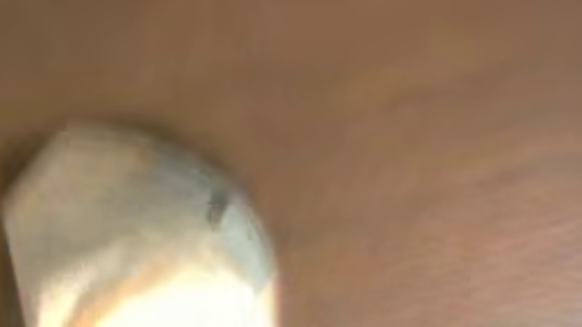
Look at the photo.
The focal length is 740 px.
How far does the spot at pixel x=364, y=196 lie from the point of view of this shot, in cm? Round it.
approx. 31 centimeters
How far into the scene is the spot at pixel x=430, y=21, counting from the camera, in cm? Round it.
approx. 31 centimeters
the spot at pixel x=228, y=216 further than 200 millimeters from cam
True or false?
true
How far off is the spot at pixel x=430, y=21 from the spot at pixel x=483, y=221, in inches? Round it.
approx. 3 inches
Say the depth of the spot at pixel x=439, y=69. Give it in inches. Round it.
approx. 12 inches
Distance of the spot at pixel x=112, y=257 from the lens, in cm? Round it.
approx. 27 centimeters
